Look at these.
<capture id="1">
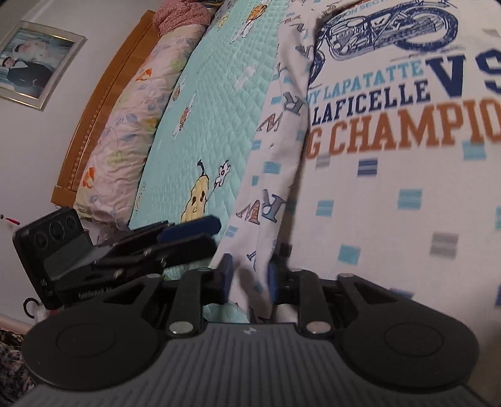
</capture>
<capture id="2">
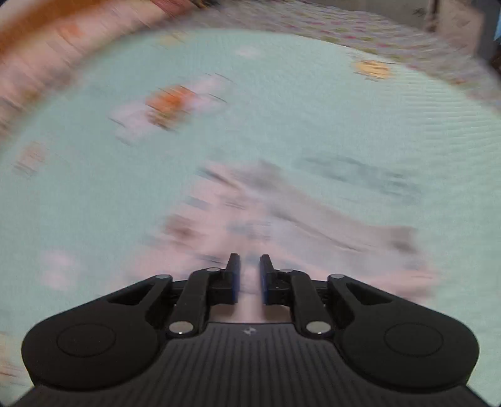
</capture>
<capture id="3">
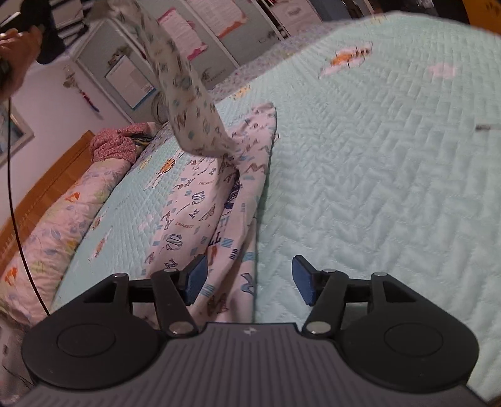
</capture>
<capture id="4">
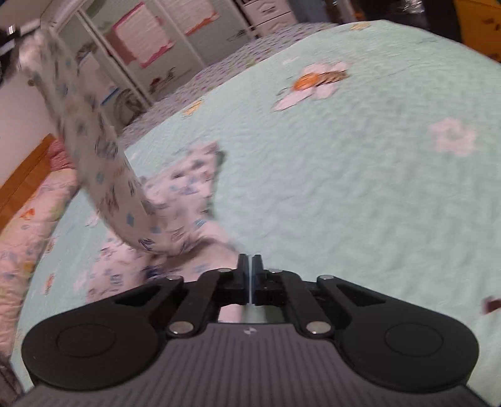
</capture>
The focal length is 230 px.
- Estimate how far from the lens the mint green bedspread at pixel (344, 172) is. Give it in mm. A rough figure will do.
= 196
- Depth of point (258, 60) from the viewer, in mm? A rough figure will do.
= 748
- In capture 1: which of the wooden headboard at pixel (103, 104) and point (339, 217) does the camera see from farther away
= wooden headboard at pixel (103, 104)
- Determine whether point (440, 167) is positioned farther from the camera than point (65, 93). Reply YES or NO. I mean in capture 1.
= NO
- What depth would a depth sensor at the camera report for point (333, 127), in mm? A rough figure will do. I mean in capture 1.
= 147
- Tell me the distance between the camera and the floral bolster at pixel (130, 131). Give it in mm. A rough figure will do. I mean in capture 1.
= 895
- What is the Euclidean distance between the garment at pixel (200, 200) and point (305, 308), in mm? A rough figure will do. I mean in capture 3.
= 238
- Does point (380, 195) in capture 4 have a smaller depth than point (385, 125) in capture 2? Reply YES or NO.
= YES
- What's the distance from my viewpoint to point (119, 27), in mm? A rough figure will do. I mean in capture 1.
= 1368
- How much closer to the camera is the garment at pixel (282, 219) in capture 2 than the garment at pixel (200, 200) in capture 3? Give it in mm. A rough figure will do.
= 140
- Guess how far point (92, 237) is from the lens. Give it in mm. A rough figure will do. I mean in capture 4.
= 431
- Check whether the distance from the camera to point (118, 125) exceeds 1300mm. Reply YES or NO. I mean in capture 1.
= NO
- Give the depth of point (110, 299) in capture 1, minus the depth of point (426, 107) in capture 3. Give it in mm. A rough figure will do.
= -115
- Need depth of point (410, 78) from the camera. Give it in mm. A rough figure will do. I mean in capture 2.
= 360
